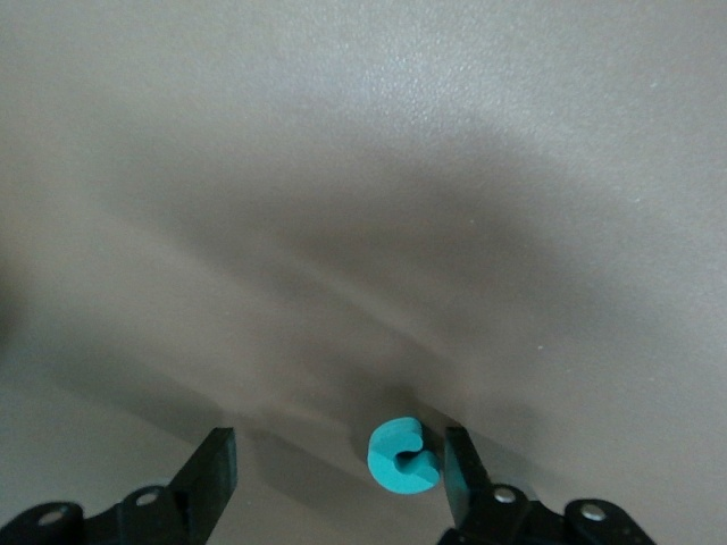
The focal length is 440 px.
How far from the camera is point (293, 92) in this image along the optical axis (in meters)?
0.121

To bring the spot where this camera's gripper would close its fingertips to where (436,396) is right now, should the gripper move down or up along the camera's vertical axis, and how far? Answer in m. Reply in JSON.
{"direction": "up", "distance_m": 0.023}

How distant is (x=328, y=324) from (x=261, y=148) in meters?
0.057

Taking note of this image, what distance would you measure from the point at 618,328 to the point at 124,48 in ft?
0.540

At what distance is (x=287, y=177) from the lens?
12.8 centimetres

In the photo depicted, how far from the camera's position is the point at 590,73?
0.369ft

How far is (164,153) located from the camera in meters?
0.130

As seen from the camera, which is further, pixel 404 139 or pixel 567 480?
pixel 567 480

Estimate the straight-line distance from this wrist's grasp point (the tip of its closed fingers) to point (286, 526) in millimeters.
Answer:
38

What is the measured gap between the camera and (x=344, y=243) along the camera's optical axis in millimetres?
132

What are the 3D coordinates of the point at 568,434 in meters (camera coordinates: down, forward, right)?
(0.051, 0.142, 0.066)

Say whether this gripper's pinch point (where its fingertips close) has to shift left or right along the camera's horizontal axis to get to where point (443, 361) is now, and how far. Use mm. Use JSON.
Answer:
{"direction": "right", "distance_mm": 35}

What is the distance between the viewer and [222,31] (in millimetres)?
119

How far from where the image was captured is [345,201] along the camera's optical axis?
12.9cm

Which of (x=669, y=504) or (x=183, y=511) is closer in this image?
(x=183, y=511)

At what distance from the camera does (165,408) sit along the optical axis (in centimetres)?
15.6

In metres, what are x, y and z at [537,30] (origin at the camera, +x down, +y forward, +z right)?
(-0.063, 0.111, 0.043)

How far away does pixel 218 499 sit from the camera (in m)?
0.137

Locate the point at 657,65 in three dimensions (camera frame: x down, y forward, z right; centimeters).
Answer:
(-5.4, 11.0, 7.3)

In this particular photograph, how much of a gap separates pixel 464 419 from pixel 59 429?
15.0cm

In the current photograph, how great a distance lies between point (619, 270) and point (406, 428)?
81 mm

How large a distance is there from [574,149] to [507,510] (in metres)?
0.094

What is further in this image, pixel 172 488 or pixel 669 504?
pixel 669 504

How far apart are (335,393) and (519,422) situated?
61 millimetres

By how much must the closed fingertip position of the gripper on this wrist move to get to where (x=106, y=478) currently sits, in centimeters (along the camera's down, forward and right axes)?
(1.6, 0.5, -9.1)
